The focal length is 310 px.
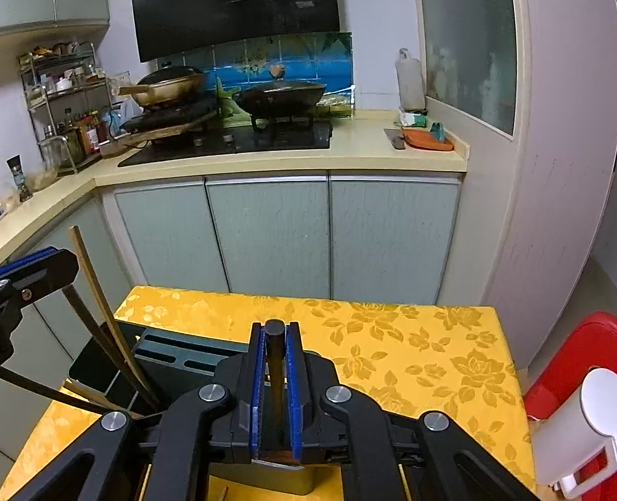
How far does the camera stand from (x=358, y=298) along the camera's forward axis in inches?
42.60

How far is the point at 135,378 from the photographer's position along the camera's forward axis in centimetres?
20.9

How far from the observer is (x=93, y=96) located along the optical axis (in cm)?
112.4

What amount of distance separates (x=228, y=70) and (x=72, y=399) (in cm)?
137.2

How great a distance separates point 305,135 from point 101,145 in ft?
2.877

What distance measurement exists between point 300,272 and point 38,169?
1.186 m

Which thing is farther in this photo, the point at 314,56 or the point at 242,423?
the point at 314,56

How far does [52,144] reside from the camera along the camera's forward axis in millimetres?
934

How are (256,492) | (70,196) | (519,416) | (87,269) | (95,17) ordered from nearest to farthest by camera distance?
1. (87,269)
2. (256,492)
3. (519,416)
4. (70,196)
5. (95,17)

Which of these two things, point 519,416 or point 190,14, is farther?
point 190,14

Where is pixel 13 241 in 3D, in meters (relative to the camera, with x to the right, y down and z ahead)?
(-0.785, -0.029, 0.561)

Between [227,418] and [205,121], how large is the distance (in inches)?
49.96

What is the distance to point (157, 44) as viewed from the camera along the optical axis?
0.992 metres

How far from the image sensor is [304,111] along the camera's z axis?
100.3 centimetres

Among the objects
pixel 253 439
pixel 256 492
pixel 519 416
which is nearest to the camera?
pixel 253 439

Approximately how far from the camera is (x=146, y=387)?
22.2 cm

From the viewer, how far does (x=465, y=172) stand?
78.1 cm

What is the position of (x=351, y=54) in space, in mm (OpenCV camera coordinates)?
(195, -805, 1109)

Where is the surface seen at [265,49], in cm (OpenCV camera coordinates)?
(-15.9, -85.0, 111.9)

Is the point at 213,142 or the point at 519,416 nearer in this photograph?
the point at 519,416

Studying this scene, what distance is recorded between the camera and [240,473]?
0.747 feet

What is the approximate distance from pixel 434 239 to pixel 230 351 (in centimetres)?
83.5

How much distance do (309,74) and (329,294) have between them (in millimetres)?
895
